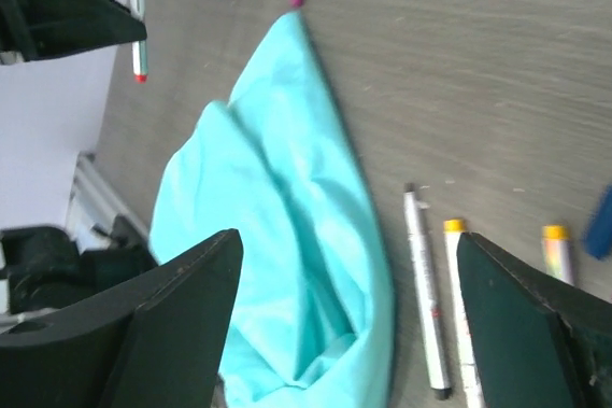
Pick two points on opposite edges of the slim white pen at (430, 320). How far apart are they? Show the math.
Physical span ≈ 13.5 cm
Edges: (410, 184), (442, 400)
Apparent span = √((442 - 410)² + (400 - 184)²) = 218 px
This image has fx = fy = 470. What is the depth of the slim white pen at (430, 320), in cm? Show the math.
Distance = focal length × physical span / apparent span = 470 × 13.5 / 218 = 29.1 cm
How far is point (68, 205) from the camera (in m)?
0.779
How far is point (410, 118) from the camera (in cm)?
31.4
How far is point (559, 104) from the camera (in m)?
0.247
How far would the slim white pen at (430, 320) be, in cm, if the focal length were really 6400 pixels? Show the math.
Distance = focal length × physical span / apparent span = 6400 × 13.5 / 218 = 396.3 cm
